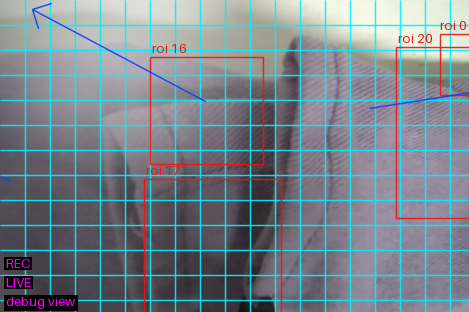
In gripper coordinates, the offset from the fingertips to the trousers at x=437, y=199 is 78 millimetres right, 30 millimetres up and 25 millimetres forward.
